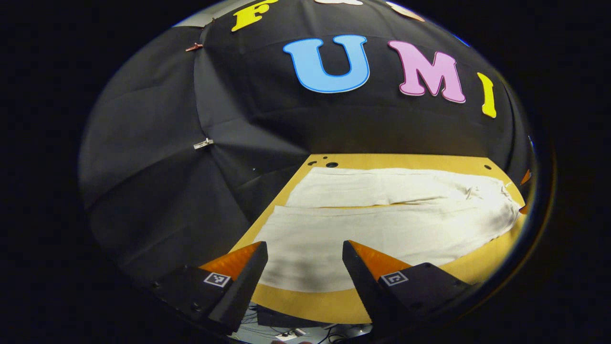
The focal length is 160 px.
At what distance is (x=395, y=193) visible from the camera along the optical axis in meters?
0.385

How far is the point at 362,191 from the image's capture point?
1.413 ft

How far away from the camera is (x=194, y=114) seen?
53.1 cm

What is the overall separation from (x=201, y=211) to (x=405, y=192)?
820 millimetres

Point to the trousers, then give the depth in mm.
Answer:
(382, 215), 295 mm

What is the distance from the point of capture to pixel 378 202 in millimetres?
357

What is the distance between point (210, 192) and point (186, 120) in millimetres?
412

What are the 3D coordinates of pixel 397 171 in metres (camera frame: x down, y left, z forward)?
(-0.010, -0.334, 0.480)

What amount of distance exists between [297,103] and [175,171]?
61.9 centimetres

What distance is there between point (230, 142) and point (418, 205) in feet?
2.600

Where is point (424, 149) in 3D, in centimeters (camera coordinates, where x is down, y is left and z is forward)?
(-13.1, -55.5, 54.4)

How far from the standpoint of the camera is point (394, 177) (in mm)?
462

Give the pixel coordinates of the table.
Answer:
[334, 306]

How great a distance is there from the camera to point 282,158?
790mm

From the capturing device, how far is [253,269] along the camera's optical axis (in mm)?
92

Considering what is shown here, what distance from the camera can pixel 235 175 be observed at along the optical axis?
0.724 m

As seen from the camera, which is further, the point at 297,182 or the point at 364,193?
the point at 297,182

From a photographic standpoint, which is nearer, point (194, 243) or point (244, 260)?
point (244, 260)
